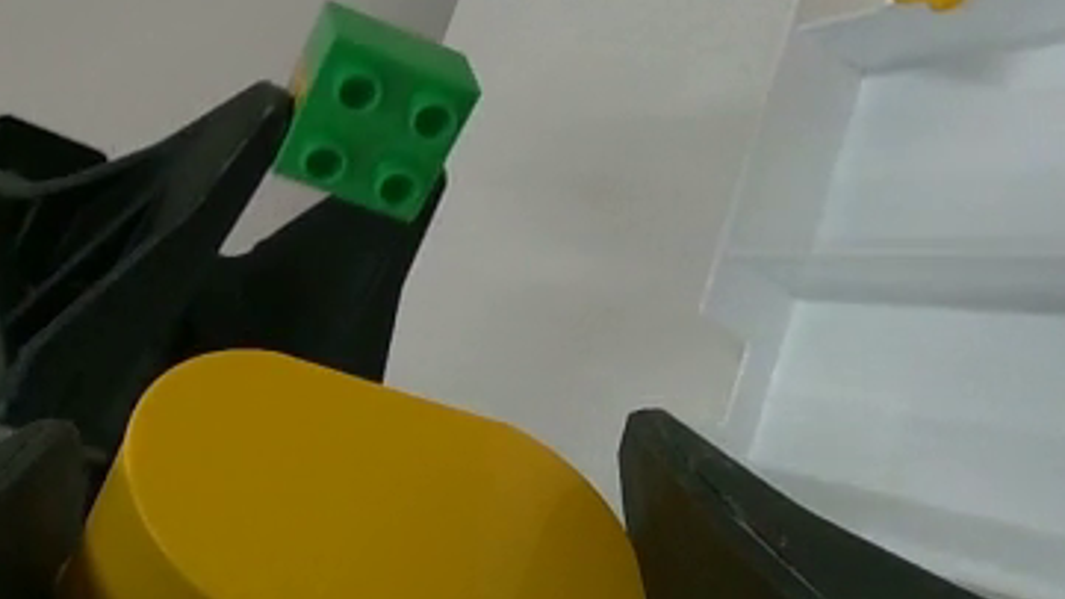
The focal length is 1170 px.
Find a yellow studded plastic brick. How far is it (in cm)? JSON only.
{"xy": [340, 597], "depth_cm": 10.8}
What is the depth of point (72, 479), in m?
0.143
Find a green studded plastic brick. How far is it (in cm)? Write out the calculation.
Position in the image: (384, 95)
Edges: (342, 198), (407, 33)
Size in pixels = √((407 − 342)² + (198 − 33)²) = 177 px
Physical size ≈ 3.6 cm
Distance from the camera = focal length × physical size / size in pixels = 1170 × 3.6 / 177 = 23.8 cm
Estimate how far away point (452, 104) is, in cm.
21.9
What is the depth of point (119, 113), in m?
0.734
